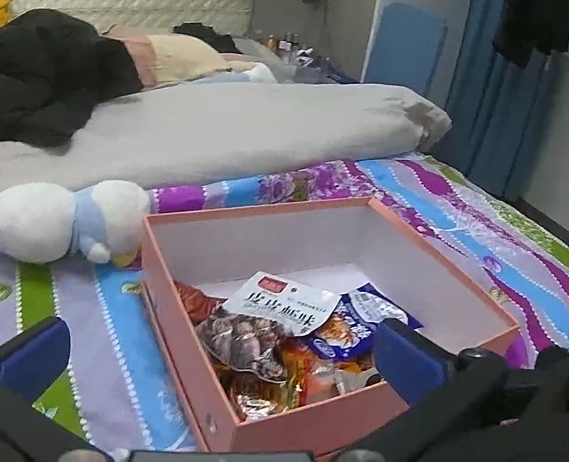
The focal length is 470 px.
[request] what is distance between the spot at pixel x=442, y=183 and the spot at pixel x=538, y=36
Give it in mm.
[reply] 876 millimetres
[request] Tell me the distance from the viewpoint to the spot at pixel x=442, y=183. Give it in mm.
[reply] 1087 millimetres
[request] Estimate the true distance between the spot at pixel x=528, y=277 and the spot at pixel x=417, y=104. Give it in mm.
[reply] 646 millimetres
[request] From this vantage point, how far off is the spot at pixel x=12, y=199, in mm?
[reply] 538 millimetres
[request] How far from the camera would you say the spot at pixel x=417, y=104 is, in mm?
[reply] 1251 millimetres
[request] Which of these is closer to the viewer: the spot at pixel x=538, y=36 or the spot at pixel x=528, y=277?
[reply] The spot at pixel x=528, y=277
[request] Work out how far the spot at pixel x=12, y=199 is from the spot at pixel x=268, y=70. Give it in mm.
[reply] 1023 millimetres
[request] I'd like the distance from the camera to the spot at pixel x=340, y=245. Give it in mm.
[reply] 707 millimetres
